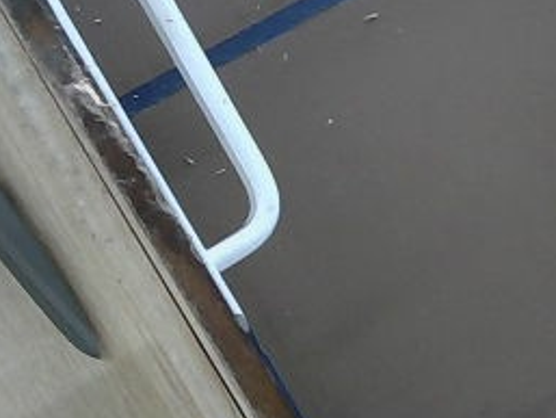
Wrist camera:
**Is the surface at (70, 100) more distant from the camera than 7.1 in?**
Yes

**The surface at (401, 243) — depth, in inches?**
18.5

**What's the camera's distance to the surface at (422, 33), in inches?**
18.6

